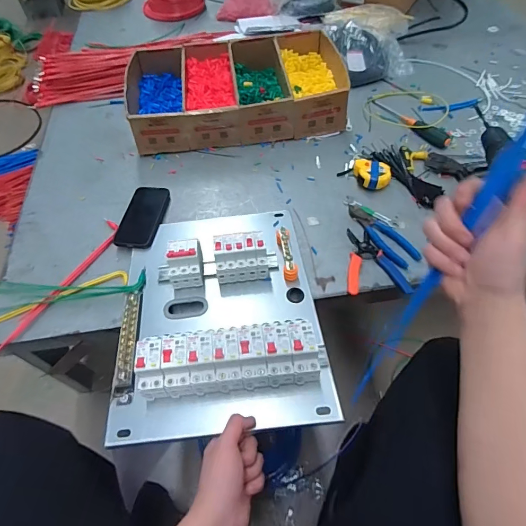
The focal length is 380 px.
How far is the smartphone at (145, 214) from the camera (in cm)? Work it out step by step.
Edge pixels: (157, 187), (127, 249)
Real span across the view ≈ 14.6 cm
Apparent span = √((157 - 127)² + (249 - 187)²) = 69 px
Distance from the camera = focal length × real span / apparent span = 380 × 14.6 / 69 = 80.4 cm
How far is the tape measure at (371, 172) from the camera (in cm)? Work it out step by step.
Edge pixels: (352, 174), (391, 174)
Real span across the view ≈ 8.5 cm
Apparent span = 391 - 352 = 39 px
Distance from the camera = focal length × real span / apparent span = 380 × 8.5 / 39 = 82.8 cm
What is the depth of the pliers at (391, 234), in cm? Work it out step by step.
Edge pixels: (348, 205), (420, 254)
Real span across the view ≈ 17.0 cm
Apparent span = √((420 - 348)² + (254 - 205)²) = 87 px
Distance from the camera = focal length × real span / apparent span = 380 × 17.0 / 87 = 74.3 cm
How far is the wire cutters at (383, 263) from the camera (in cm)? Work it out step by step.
Edge pixels: (349, 229), (404, 295)
Real span across the view ≈ 15.7 cm
Apparent span = √((404 - 349)² + (295 - 229)²) = 86 px
Distance from the camera = focal length × real span / apparent span = 380 × 15.7 / 86 = 69.4 cm
